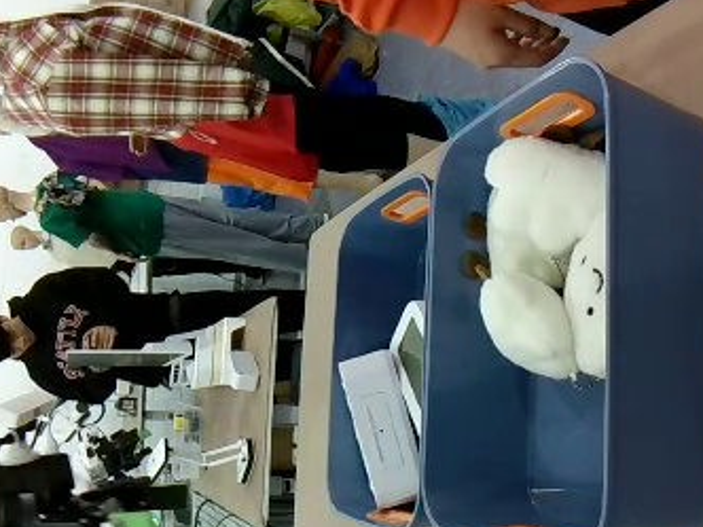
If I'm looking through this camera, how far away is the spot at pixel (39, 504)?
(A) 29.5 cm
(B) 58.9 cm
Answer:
(B)
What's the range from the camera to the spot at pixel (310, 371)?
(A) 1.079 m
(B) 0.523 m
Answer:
(A)
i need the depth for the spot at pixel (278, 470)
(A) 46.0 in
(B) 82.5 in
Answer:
(B)
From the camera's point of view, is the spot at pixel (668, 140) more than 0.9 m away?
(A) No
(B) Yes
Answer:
(A)
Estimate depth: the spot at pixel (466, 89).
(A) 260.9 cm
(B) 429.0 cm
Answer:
(A)
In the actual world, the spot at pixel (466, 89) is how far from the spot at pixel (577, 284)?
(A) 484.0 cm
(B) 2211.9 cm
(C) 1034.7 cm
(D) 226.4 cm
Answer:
(D)
